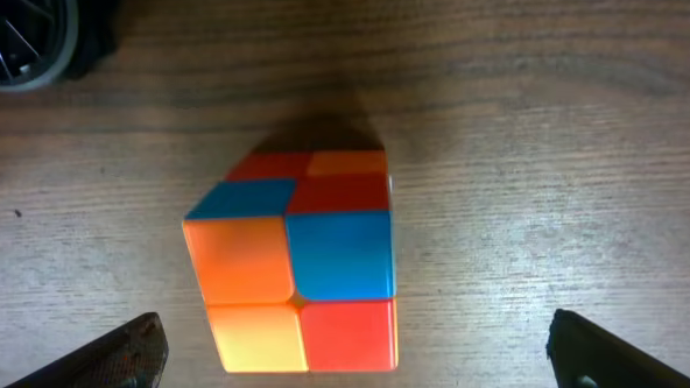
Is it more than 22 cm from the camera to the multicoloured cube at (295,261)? No
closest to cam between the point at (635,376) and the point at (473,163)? The point at (635,376) is the nearer one.
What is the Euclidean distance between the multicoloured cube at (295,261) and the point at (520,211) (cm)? Somewhere around 8.9 cm.
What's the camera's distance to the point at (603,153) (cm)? Roughly 12.7 cm.
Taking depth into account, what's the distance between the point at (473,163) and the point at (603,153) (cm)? That's roughly 4.3 cm.
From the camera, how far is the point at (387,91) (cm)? Close to 12.4 cm.
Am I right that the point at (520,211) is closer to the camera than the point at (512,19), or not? No
